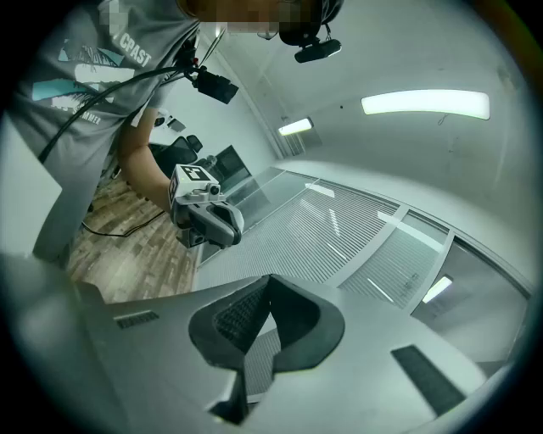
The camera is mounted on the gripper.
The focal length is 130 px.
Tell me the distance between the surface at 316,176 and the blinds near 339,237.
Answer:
Around 3.9ft, point to point.
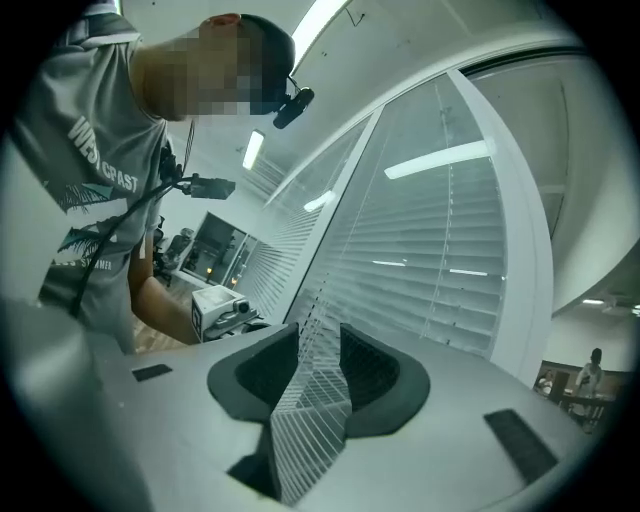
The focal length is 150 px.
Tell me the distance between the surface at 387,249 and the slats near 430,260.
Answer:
Around 0.3ft, point to point.
